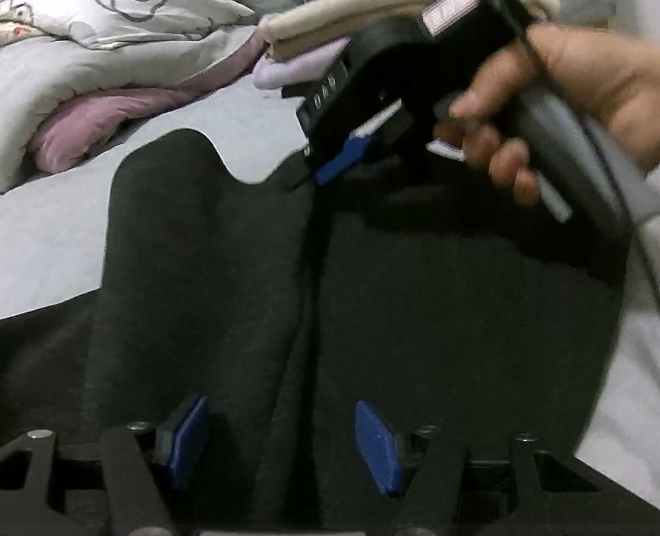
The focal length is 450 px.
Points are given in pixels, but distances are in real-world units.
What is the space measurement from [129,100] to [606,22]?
79.6cm

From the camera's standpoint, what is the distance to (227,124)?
0.528 m

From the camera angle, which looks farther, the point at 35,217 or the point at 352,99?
the point at 35,217

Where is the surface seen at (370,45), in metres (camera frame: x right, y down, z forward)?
(0.020, -0.100, 0.186)

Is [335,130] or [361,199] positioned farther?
[361,199]

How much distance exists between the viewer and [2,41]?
0.544 metres

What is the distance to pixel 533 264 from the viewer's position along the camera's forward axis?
8.80 inches

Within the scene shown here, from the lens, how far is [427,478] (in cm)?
7.6

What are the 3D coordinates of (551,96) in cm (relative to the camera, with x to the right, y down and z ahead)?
(9.8, -7.5, 17.1)

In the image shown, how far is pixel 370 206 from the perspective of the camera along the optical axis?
27.4 centimetres

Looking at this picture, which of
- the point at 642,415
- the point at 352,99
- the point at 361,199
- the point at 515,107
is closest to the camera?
the point at 642,415

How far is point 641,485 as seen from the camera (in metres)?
0.128

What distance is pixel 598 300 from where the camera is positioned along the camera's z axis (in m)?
0.201

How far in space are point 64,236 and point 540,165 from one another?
393 mm

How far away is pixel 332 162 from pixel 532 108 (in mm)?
129

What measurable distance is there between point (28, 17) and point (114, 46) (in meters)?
0.232

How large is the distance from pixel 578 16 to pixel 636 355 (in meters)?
0.677

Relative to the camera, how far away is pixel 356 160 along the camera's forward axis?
282 millimetres

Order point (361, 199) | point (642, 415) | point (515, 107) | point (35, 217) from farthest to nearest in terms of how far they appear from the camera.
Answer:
point (35, 217)
point (361, 199)
point (515, 107)
point (642, 415)

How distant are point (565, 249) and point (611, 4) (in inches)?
25.54

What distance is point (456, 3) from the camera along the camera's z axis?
167 mm

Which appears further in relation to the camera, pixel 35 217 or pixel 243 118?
pixel 243 118

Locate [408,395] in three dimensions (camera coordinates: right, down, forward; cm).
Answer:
(3.3, 5.1, 17.9)
